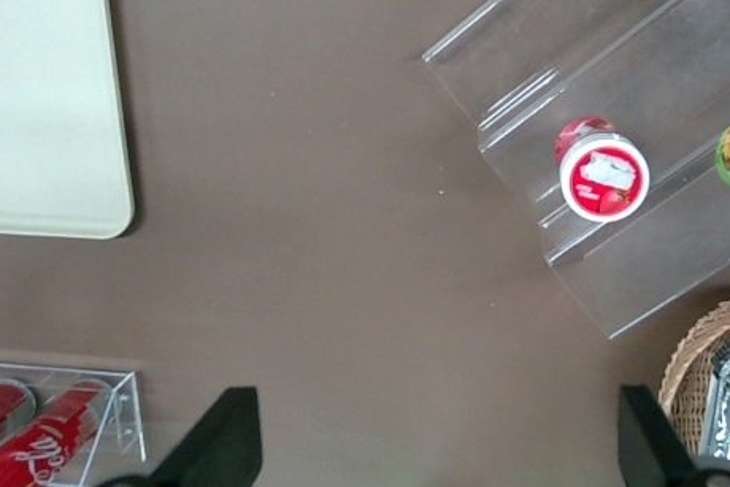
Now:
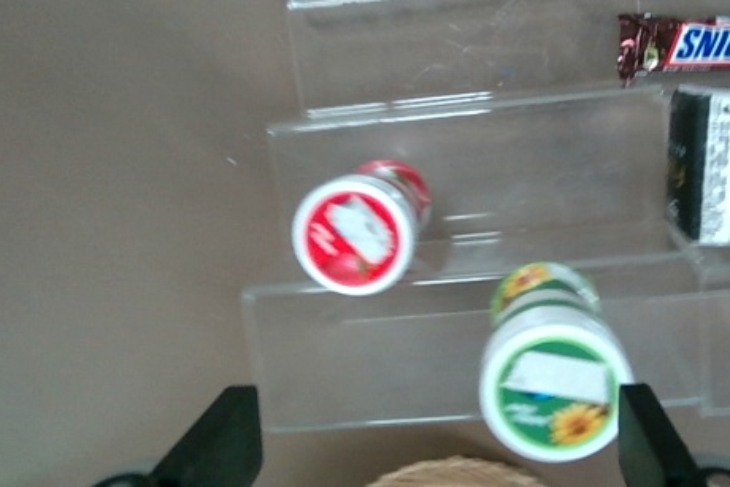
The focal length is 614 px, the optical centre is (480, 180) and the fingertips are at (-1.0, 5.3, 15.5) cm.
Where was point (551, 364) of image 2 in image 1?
out of view
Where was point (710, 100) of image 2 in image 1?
out of view
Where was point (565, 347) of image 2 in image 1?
out of view
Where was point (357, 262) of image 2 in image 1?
[617, 193]
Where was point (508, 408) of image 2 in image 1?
out of view
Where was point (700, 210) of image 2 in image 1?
out of view
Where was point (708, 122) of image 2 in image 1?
out of view
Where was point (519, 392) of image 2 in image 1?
out of view
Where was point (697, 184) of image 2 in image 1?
out of view
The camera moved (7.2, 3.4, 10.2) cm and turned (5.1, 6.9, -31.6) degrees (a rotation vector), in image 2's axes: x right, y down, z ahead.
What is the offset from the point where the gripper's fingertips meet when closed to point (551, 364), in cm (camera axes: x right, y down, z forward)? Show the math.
In image 1: out of view, so can't triangulate
Estimated depth ≈ 21.8 cm
Right of the camera = (x - centre x) · depth / focal length = (551 - 480) · 21.8 / 614 = 2.5 cm
Down from the camera = (y - centre y) · depth / focal length = (364 - 180) · 21.8 / 614 = 6.5 cm
Offset = (right, down, depth) - fingertips = (2.5, 6.5, 21.8) - (-1.0, 5.3, 15.5) = (3.5, 1.2, 6.3) cm
Would closing now pinch that exact spot? no
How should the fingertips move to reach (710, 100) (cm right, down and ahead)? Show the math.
In image 1: out of view, so can't triangulate
Estimated depth ≈ 29.0 cm
Right of the camera = (x - centre x) · depth / focal length = (710 - 480) · 29.0 / 614 = 10.9 cm
Down from the camera = (y - centre y) · depth / focal length = (100 - 180) · 29.0 / 614 = -3.8 cm
Offset = (right, down, depth) - fingertips = (10.9, -3.8, 29.0) - (-1.0, 5.3, 15.5) = (11.9, -9.1, 13.5) cm
Would closing now pinch that exact spot? no
